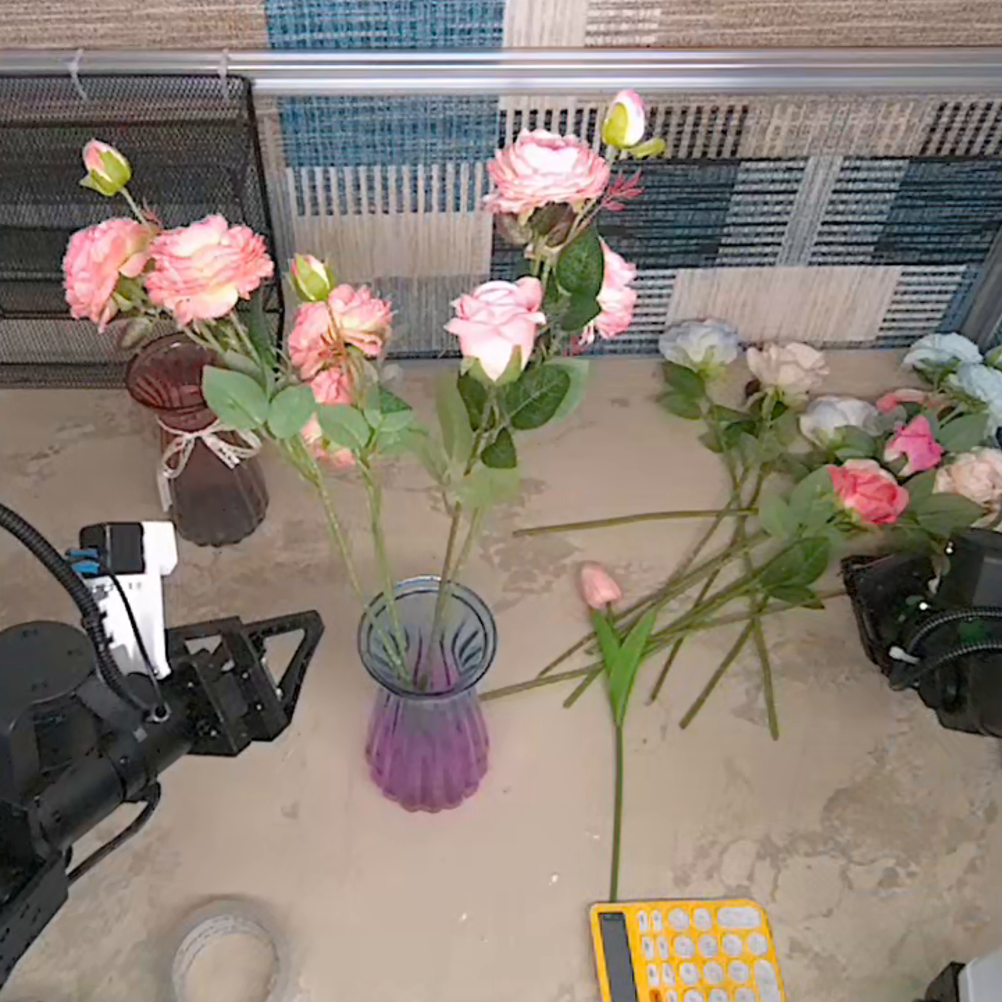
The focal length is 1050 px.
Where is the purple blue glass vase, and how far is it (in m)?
(434, 639), 0.801 m
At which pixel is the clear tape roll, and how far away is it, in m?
(230, 963), 0.817 m
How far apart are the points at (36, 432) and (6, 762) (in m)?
0.759
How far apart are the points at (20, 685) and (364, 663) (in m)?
0.293
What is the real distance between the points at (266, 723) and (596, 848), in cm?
40.3
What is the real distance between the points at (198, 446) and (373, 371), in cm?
29.7
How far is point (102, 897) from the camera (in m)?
0.847
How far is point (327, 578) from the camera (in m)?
1.049
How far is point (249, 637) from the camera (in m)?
0.597
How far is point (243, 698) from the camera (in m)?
0.602
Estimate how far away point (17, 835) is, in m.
0.510
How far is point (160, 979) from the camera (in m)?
0.775
